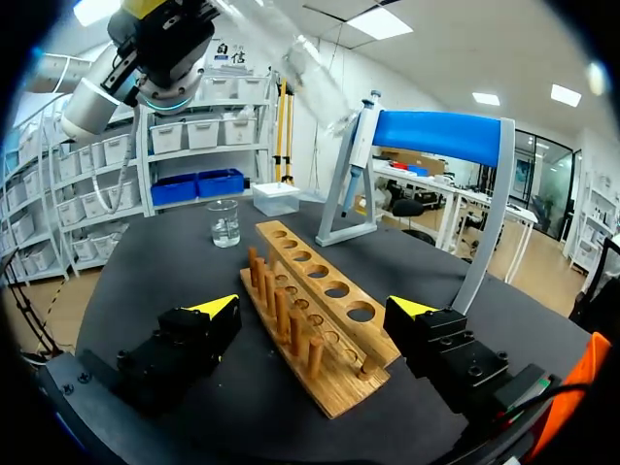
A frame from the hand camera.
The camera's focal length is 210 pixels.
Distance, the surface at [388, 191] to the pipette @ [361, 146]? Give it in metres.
It comes to 3.032 meters.
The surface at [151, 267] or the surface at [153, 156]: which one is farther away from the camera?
The surface at [153, 156] is the farther one.
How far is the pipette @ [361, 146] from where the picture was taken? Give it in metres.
Depth: 0.299 meters.
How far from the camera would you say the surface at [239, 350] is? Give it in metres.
Approximately 0.185 meters.
